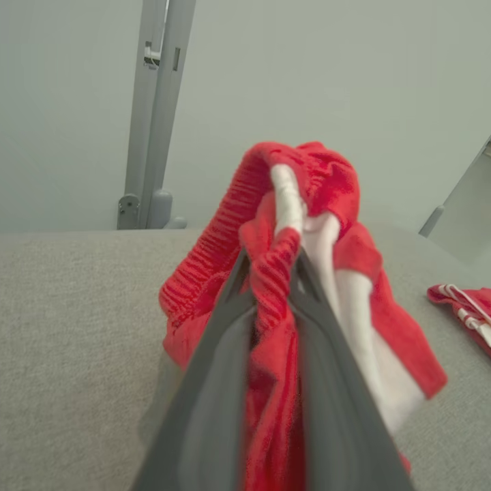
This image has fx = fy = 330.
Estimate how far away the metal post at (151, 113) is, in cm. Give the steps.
Actual size ≈ 7.0 cm
Opposite edges: (132, 111), (174, 116)
Size in the image = √((174 - 132)² + (116 - 111)²) = 42 px
Distance = focal length × actual size / size in the image = 330 × 7.0 / 42 = 55.0 cm
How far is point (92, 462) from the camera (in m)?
0.172
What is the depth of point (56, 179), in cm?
54.2
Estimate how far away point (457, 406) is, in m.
0.292
